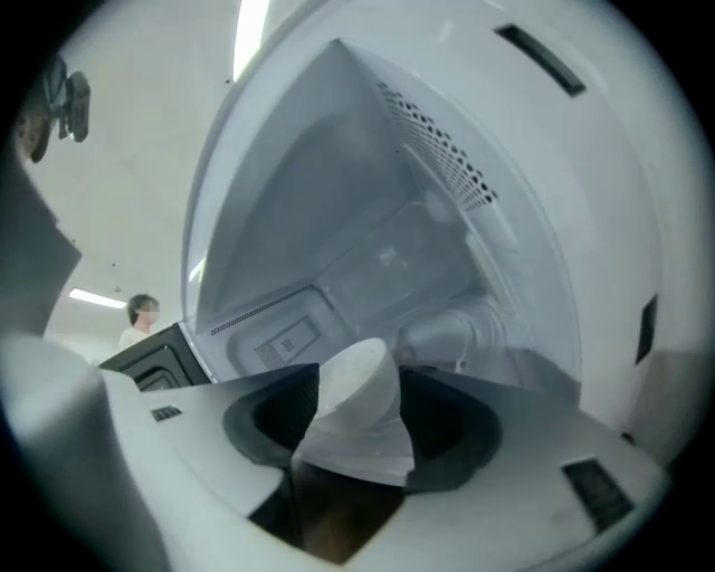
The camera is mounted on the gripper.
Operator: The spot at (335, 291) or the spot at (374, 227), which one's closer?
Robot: spot at (374, 227)
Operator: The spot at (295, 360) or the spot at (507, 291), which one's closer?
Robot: spot at (507, 291)
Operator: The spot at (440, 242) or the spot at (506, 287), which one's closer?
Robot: spot at (506, 287)
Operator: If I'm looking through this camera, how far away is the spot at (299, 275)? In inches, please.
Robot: 10.9
